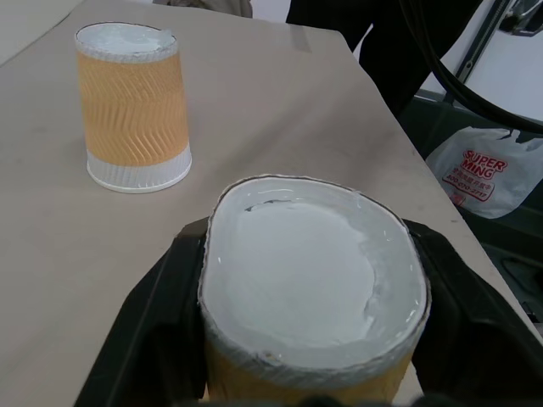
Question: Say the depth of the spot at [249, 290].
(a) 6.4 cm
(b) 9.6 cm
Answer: (a)

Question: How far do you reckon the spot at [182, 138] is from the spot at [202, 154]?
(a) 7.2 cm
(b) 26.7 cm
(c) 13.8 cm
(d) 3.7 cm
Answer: (d)

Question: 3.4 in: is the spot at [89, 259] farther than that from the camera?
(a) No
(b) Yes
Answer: (b)

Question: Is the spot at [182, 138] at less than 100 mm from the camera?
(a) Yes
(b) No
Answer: (b)

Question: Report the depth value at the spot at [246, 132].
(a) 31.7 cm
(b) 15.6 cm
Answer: (a)

